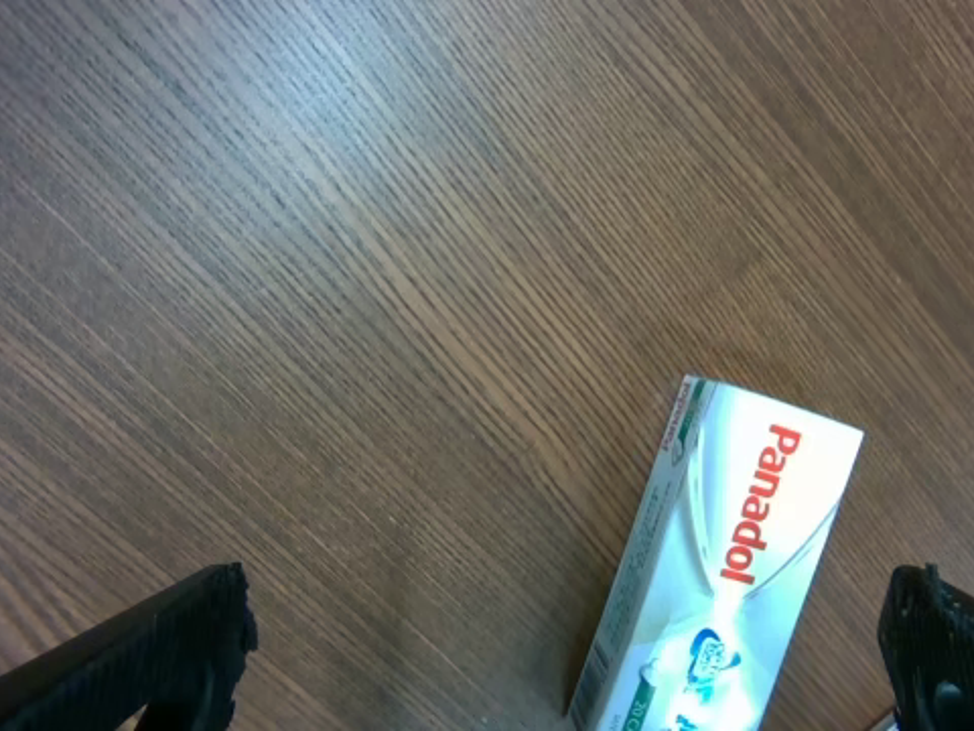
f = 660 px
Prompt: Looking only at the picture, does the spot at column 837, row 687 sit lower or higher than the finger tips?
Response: lower

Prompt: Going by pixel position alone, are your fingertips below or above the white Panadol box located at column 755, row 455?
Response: below

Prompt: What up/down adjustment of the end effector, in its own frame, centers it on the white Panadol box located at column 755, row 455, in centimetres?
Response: down: 3.4 centimetres

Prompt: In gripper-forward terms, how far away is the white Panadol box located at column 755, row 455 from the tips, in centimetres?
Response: about 8.9 centimetres

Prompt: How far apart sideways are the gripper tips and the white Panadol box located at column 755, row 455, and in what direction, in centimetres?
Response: right: 5.4 centimetres

